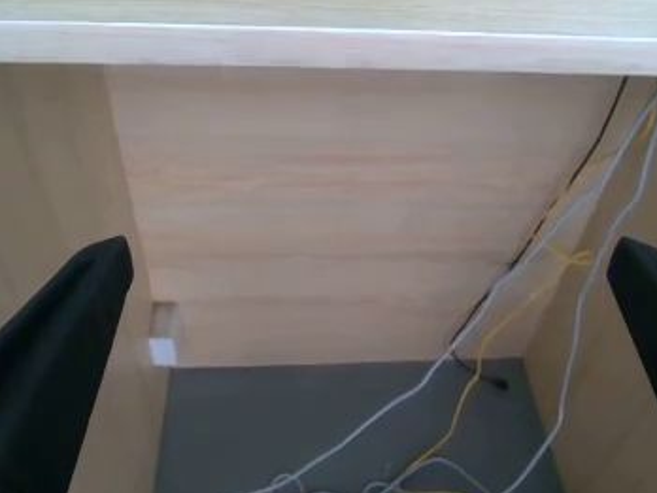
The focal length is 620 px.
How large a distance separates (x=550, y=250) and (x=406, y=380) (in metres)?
0.40

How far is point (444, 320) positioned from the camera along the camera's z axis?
123.8cm

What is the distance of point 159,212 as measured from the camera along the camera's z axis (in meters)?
0.98

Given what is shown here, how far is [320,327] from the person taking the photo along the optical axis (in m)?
1.22

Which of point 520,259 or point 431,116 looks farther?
point 520,259

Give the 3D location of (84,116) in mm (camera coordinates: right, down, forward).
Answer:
(-284, -150, 735)

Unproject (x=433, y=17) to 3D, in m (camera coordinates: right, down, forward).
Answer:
(0.042, -0.091, 0.254)

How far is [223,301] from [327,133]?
39.9 cm

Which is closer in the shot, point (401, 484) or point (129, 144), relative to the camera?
point (129, 144)

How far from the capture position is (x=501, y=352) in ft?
4.37

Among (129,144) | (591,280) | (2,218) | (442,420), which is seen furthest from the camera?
(442,420)

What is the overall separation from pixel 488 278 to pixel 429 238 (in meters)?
0.17

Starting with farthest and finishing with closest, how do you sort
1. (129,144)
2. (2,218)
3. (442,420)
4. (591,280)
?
(442,420), (591,280), (129,144), (2,218)

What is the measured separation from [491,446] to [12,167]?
1.02 meters

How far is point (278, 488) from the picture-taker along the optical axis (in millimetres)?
1138

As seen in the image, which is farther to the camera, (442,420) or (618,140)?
(442,420)

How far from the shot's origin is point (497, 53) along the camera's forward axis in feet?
0.82

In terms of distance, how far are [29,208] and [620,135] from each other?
2.672 ft

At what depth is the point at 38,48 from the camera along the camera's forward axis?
0.24 meters

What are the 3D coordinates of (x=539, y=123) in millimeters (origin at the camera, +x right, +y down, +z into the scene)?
(314, -180, 933)

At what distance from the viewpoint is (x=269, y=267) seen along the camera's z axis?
3.588 feet

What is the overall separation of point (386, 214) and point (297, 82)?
28.1 centimetres

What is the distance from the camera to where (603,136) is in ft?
3.10
